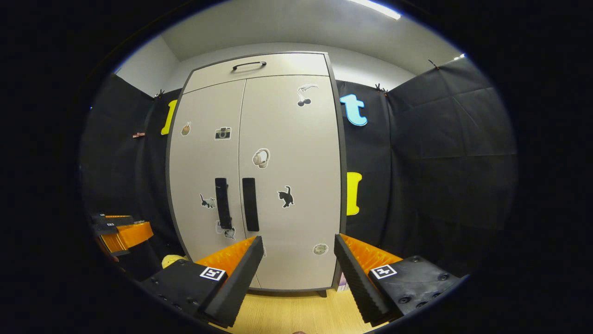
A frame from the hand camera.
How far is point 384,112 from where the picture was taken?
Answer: Somewhere near 95.6 centimeters.
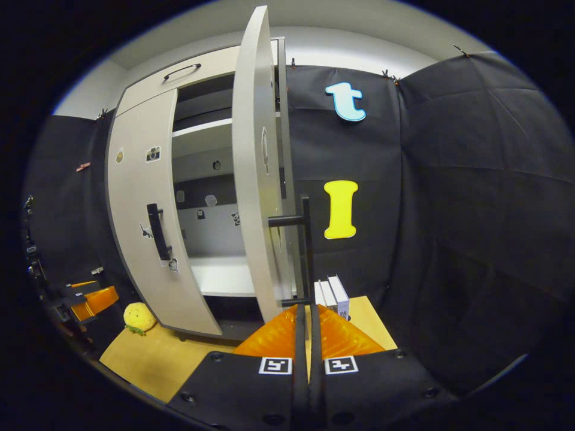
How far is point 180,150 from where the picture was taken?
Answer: Somewhere near 56.0 centimeters.
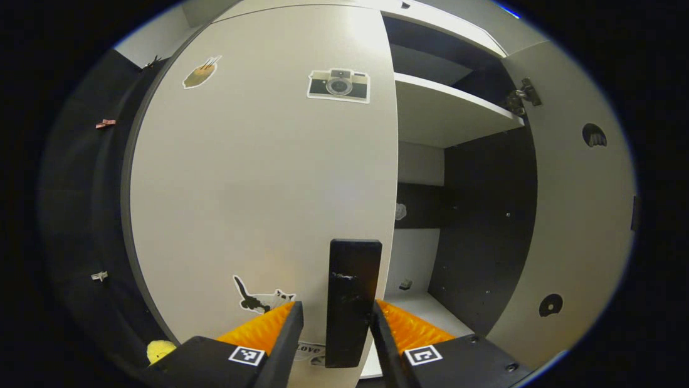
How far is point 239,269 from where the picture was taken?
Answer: Somewhere near 13.2 centimeters.
